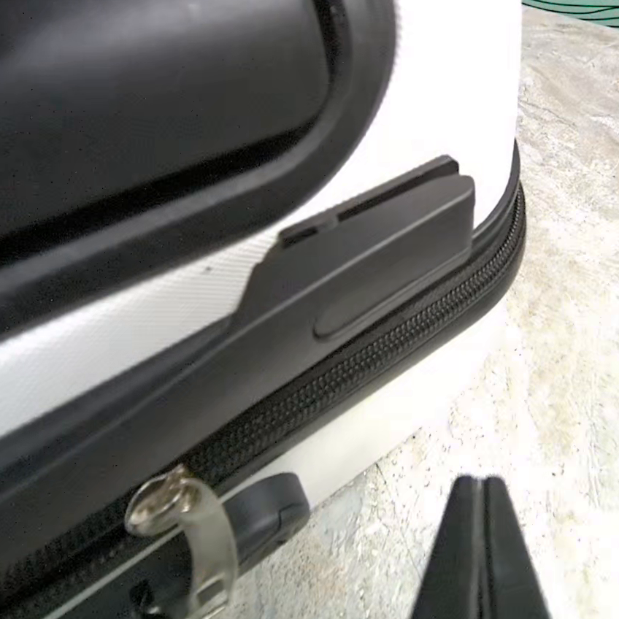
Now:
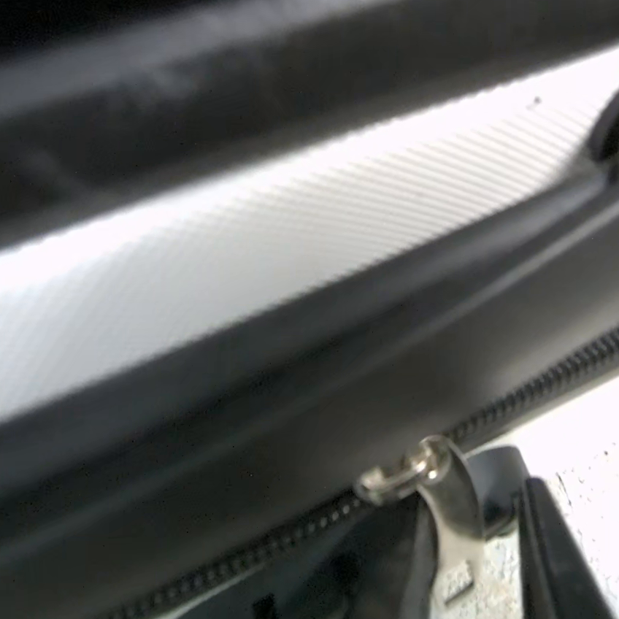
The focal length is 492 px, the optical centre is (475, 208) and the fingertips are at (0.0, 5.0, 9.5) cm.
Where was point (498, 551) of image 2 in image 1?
[326, 535]
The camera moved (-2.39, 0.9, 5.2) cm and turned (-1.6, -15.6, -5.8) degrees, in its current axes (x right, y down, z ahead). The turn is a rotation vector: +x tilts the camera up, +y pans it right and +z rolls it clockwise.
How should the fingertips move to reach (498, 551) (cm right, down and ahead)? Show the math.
Same point in image 1: (326, 535)
Lens distortion: small
Without the rotation = (326, 535) rotated by (1.6, 15.6, 5.8) degrees = (436, 491)
Disparity in x = 436 - 498 = -62 px
Pixels from centre = 436 - 475 = -39 px
Depth = (focal length * move right - pixels from centre * move ahead) / disparity = (492 * (-2.39) - (-39) * 5.2) / (-62) = (-1175.88 - (-202.8)) / (-62) = -973.08 / (-62) = 15.7 cm
Right of the camera ≈ 0.7 cm
Down from the camera ≈ 10.2 cm
Offset = (right, down, depth) - fingertips = (0.7, 10.2, 15.7) - (0.0, 5.0, 9.5) = (0.7, 5.2, 6.2) cm
If I closed now, would that point be between the fingertips? no
